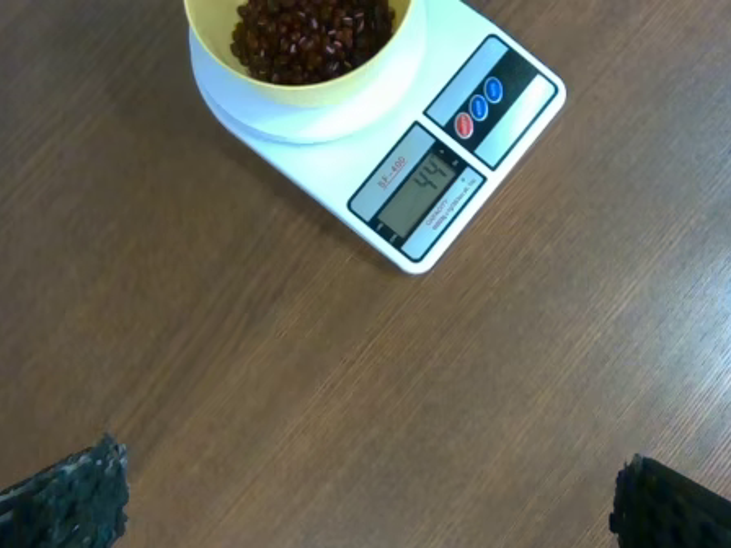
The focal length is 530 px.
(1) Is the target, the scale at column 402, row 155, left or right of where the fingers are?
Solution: right
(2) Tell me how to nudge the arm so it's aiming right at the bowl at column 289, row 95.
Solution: 4.6 cm to the left and 4.5 cm up
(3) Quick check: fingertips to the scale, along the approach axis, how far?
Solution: about 25.0 cm
